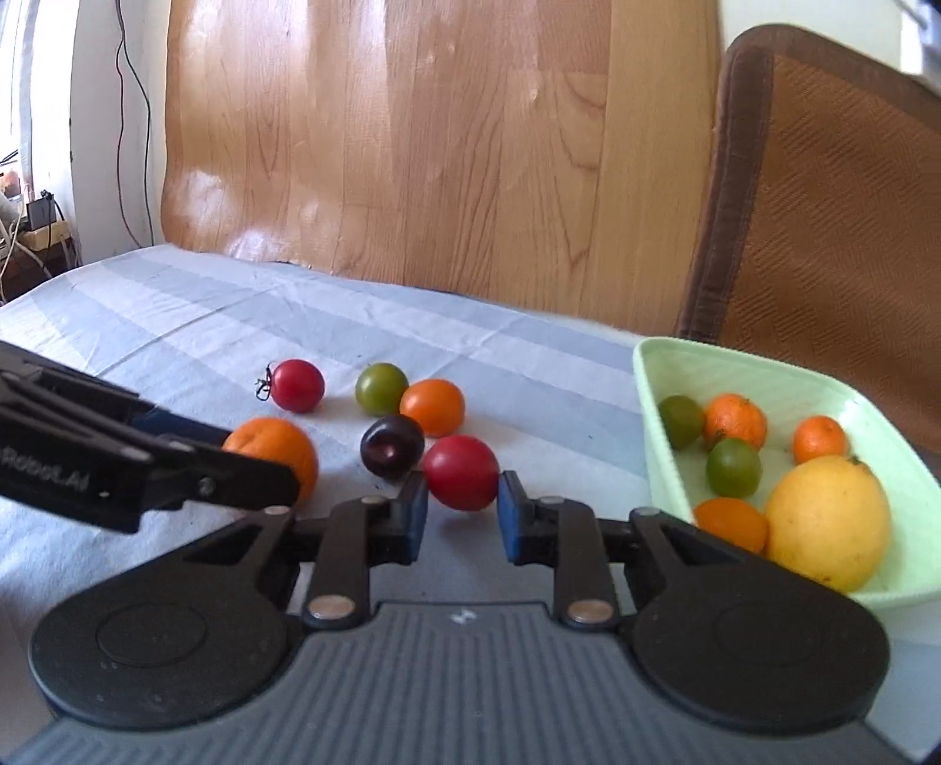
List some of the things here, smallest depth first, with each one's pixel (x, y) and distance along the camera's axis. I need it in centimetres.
1. green fruit: [734, 468], 16.9 cm
2. dark purple tomato: [393, 446], 17.7 cm
3. green fruit: [683, 419], 20.6 cm
4. orange tomato: [437, 405], 20.8 cm
5. green fruit: [380, 388], 22.2 cm

